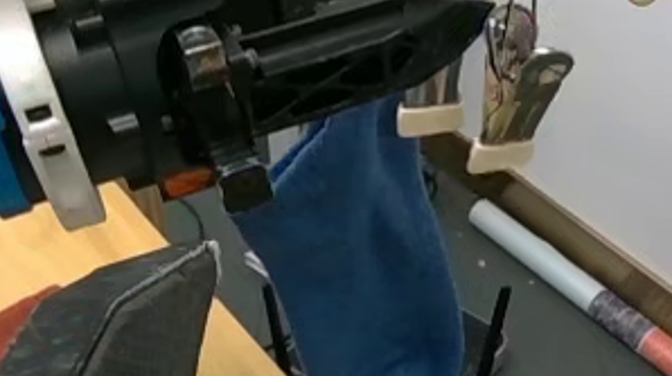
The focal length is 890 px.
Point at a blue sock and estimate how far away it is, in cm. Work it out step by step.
Position in the image: (346, 239)
Edge pixels: (284, 311), (440, 240)
Apparent size = √((440 − 284)² + (311 − 240)²) = 171 px
Physical size ≈ 6.7 cm
Distance from the camera = focal length × physical size ÷ apparent size = 890 × 6.7 ÷ 171 = 34.9 cm
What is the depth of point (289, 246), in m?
0.32
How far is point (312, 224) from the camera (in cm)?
31.1
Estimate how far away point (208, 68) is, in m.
0.20
